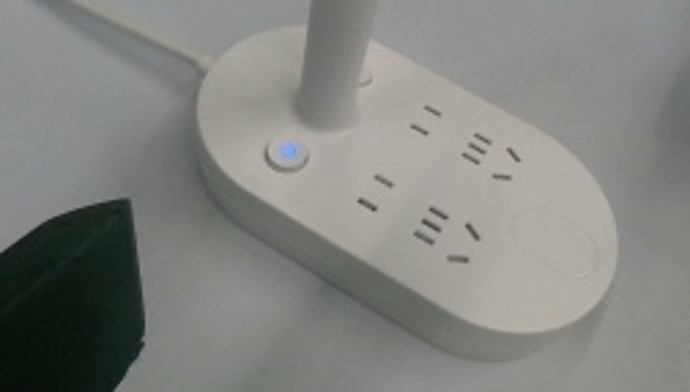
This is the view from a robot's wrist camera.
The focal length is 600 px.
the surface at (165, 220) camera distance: 240 millimeters.
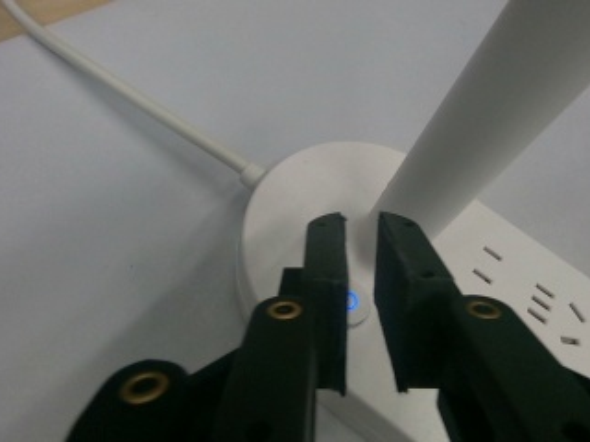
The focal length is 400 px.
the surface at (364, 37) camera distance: 261 millimeters.
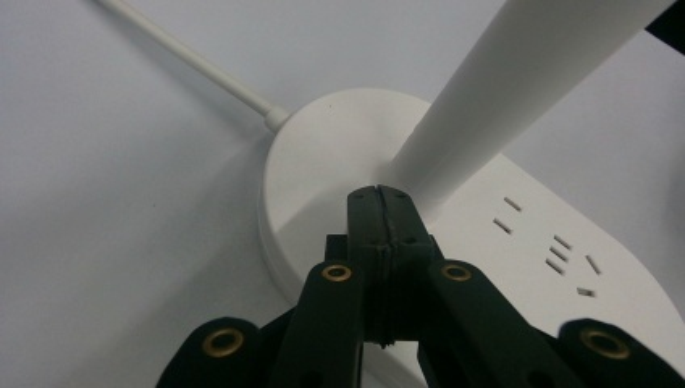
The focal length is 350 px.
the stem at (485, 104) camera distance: 77 millimeters.
